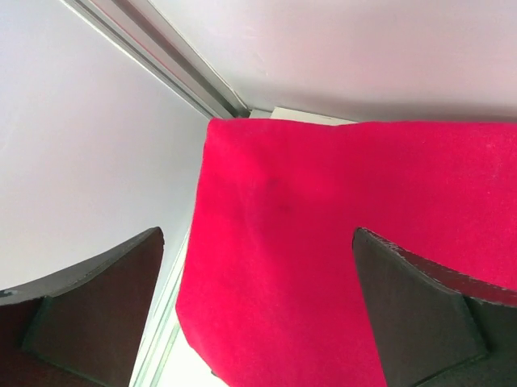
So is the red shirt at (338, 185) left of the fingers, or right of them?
right

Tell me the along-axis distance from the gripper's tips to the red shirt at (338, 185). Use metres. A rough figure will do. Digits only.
0.07

